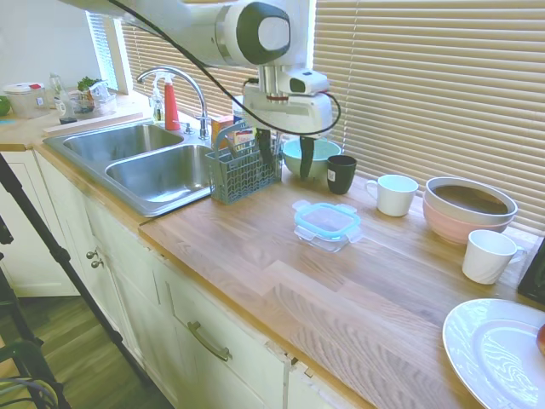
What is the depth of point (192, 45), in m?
0.536
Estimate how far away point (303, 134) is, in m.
0.619
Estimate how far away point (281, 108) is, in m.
0.629
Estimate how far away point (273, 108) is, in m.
0.641
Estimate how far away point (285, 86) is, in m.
0.575
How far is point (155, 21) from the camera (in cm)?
47.0
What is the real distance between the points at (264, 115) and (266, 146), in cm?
7.0
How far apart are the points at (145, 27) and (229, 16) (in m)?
0.121
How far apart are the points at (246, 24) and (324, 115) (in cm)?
19.5
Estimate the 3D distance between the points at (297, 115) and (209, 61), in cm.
17.8
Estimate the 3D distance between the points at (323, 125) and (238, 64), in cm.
17.5
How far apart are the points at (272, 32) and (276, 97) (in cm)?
13.4
